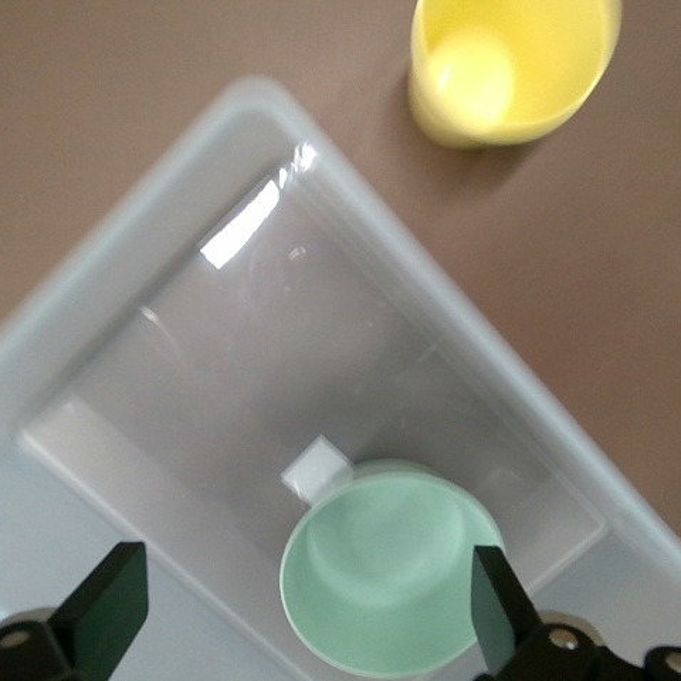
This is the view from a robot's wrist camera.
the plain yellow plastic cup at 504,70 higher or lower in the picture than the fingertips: Higher.
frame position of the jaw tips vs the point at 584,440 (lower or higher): Lower.
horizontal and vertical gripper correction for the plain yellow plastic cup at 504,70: 9 cm to the right and 19 cm up.
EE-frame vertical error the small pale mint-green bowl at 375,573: 10 cm down.
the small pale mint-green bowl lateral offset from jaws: 3 cm to the right.
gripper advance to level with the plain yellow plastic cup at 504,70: 13 cm.
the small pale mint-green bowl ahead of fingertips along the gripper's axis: 17 cm.
